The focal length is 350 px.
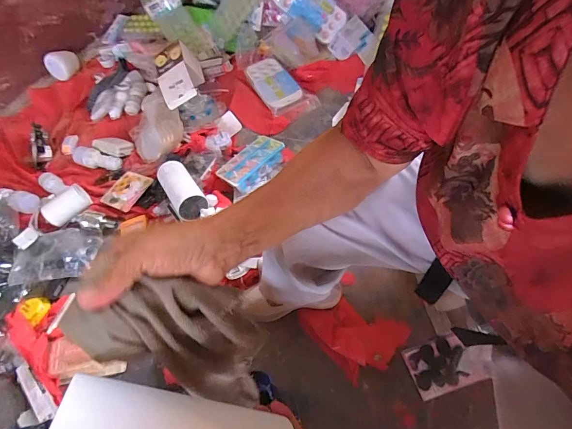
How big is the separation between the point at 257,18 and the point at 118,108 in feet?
1.911

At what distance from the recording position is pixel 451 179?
10.83 inches

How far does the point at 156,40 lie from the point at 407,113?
4.255 feet

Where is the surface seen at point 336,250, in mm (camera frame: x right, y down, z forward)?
(63, 44, 430)

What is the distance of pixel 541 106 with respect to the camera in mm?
172

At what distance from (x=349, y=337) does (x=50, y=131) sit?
112.0 centimetres

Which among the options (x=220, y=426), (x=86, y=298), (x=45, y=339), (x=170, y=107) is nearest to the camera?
(x=86, y=298)

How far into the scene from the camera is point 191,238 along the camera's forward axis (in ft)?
0.896

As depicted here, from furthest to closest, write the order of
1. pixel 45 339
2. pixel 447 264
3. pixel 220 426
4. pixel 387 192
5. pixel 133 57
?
pixel 133 57 → pixel 45 339 → pixel 387 192 → pixel 447 264 → pixel 220 426

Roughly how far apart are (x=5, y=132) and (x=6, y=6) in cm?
40.0

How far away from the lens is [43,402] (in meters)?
0.727

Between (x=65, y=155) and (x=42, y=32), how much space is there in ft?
1.690

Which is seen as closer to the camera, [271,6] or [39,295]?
[39,295]

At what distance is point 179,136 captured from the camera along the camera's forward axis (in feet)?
3.556

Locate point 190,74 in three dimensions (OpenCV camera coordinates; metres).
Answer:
(-0.310, -0.453, 1.119)

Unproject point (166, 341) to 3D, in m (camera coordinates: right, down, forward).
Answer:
(-0.094, 0.100, 0.274)

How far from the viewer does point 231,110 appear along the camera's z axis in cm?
112.8

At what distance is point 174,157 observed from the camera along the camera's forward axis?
3.407 ft

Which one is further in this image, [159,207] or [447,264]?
[159,207]

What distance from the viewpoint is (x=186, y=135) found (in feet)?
3.568

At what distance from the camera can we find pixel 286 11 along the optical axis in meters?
1.201

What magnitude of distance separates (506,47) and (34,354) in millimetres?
969

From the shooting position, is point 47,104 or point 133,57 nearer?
point 133,57
